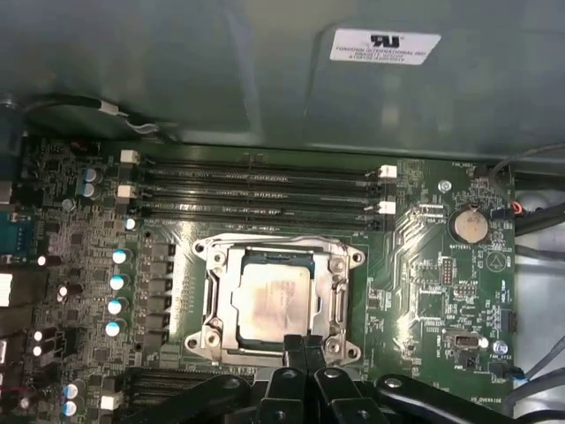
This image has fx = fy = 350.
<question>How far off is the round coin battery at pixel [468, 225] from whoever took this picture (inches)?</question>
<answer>Approximately 8.1 inches.</answer>
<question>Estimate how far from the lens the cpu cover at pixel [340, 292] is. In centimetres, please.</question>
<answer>20.1 centimetres or so.</answer>
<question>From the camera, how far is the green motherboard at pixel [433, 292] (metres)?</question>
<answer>Looks like 0.208 metres.</answer>
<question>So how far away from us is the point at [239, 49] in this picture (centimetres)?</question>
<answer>11.3 centimetres from the camera.</answer>
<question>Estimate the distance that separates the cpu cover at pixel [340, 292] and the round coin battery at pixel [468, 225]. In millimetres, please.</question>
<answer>About 86 millimetres apart.</answer>
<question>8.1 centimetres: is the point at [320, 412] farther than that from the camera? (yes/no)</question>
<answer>yes</answer>
